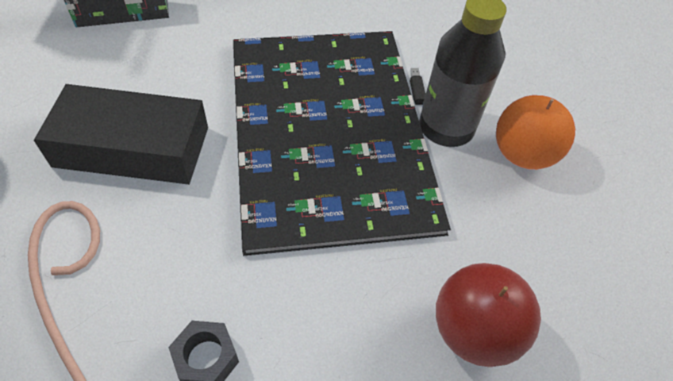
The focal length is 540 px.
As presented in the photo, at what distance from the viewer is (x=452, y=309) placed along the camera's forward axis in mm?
343

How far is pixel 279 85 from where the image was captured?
503 mm

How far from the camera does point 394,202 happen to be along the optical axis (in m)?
0.435

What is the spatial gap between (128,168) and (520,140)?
1.044 feet

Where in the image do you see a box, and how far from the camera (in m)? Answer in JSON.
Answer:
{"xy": [124, 133], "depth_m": 0.426}

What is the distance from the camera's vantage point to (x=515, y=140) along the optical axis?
0.439m

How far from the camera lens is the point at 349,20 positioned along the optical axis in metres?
0.576

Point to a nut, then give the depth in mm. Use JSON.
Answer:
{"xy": [196, 338], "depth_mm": 362}

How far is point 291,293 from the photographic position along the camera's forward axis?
0.397 meters

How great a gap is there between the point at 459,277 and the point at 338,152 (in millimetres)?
162

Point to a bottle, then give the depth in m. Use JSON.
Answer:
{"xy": [464, 74], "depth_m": 0.412}

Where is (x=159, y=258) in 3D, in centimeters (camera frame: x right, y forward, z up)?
(-13.4, 40.7, -5.1)

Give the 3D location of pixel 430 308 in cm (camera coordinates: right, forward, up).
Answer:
(6.9, 39.5, -8.7)

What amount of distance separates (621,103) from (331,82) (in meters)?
0.285

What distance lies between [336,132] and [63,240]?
0.773 feet

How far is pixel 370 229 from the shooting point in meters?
0.419

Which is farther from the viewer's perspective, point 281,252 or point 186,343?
point 281,252

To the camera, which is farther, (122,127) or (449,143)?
(449,143)

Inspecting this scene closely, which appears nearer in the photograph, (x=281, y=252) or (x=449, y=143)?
(x=281, y=252)

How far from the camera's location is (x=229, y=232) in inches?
16.66
